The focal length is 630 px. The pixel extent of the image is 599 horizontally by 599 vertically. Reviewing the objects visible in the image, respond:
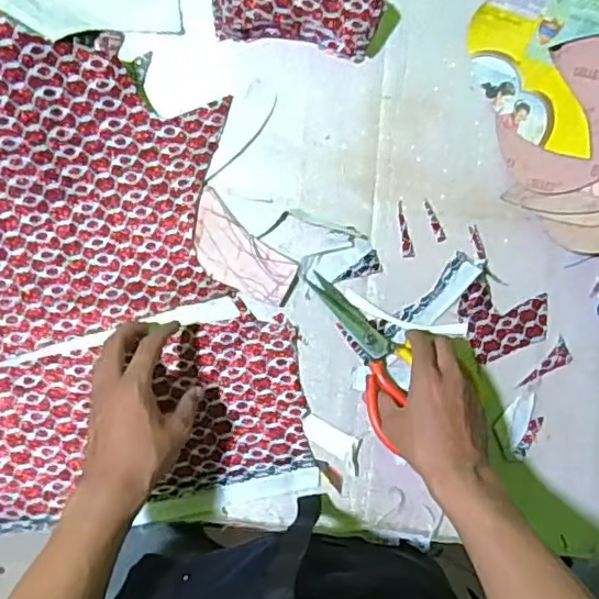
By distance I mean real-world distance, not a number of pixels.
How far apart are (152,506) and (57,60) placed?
41.0cm

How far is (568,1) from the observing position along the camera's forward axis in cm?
61.7

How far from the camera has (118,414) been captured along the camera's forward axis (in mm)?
506

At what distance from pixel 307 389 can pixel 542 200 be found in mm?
298

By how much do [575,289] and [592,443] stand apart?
0.524 feet

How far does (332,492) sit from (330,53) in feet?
1.428

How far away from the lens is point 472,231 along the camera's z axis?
2.124 feet

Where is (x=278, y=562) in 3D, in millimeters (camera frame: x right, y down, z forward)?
(-15, 195, 454)

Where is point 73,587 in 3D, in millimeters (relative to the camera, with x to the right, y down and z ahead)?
(-149, 190, 408)

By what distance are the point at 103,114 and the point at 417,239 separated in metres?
0.320

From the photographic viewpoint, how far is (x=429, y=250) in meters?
0.643

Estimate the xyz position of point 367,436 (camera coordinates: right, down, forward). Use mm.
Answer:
(68, 137, 618)

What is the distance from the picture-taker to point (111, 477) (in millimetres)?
480

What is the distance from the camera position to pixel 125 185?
2.064 feet

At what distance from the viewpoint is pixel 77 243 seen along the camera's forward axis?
0.620 metres

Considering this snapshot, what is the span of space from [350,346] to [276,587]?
26.6 centimetres

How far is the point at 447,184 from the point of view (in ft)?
2.141

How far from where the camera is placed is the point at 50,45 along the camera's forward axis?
0.593 meters
